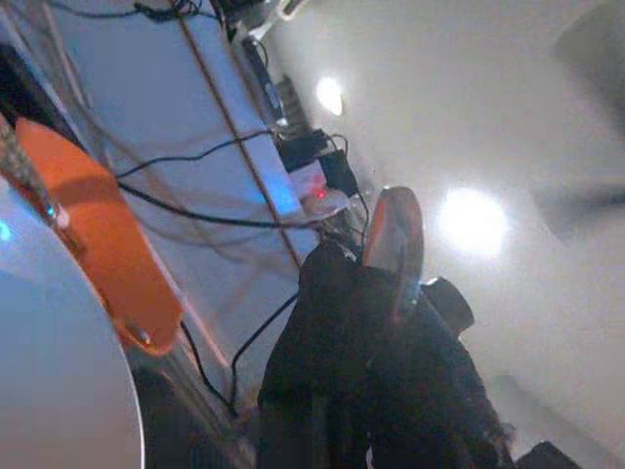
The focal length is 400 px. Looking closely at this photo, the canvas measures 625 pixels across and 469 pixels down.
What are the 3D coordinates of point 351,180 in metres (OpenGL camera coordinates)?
(0.056, 0.091, -0.615)

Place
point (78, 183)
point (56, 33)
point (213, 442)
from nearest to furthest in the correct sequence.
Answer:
point (78, 183) < point (56, 33) < point (213, 442)

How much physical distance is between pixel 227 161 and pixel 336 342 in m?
0.46

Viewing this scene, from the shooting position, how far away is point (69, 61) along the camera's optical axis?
16.31 inches

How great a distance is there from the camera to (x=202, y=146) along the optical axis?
475 mm

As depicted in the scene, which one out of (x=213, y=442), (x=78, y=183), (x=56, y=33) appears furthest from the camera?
(x=213, y=442)

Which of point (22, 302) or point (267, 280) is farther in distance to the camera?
point (267, 280)

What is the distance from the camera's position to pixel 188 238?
513 millimetres

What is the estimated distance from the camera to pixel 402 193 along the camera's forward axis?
0.08 m

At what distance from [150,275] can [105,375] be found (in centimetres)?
21.1

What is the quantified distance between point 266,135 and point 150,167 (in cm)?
14.2

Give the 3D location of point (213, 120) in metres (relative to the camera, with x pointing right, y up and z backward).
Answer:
(-0.121, 0.142, -0.470)

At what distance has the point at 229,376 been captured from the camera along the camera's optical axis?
1.910 feet

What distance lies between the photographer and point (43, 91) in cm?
39.3

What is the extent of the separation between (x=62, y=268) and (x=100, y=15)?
1.170ft

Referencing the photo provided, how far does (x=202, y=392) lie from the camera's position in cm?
53.1

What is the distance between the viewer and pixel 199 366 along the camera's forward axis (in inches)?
22.01

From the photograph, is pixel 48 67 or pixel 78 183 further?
pixel 48 67

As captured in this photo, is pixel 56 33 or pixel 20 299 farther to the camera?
pixel 56 33

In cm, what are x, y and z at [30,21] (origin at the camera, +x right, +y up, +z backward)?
(-28.6, 22.1, -39.6)

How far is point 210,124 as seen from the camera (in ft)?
1.54

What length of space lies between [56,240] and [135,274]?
19.3cm

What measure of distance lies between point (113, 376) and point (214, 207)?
0.35 m
